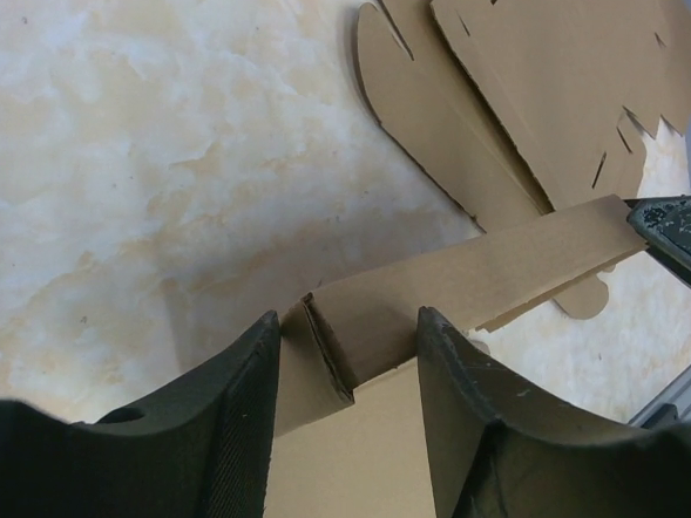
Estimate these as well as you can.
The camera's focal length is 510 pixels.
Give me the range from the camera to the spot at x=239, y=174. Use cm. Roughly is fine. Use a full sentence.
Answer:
The camera sees the spot at x=239, y=174 at a depth of 26 centimetres.
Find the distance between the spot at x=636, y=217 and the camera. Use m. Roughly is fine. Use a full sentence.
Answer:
The spot at x=636, y=217 appears at a camera distance of 0.22 metres.
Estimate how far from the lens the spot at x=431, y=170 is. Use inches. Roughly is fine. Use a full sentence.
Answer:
The spot at x=431, y=170 is at a depth of 13 inches.
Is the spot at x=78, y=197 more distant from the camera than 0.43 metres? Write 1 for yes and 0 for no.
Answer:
0
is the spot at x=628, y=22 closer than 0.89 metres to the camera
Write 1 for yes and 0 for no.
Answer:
1
